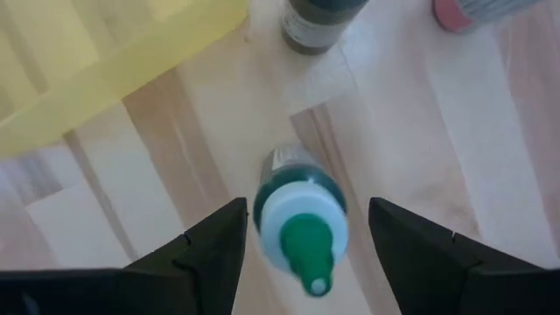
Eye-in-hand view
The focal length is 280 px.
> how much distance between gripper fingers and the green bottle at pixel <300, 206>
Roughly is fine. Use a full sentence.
Measured at the fingertips, my distance to the green bottle at pixel <300, 206> is 3 cm.
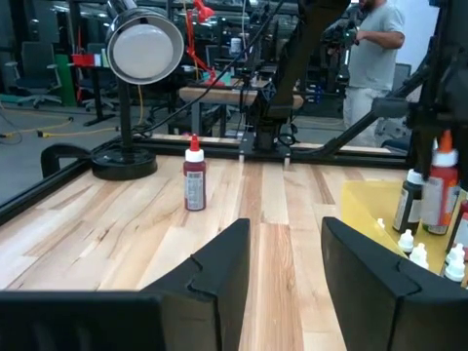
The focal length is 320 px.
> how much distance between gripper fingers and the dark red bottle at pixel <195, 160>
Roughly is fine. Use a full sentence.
Measured at the fingertips, my distance to the dark red bottle at pixel <195, 160> is 39 cm.
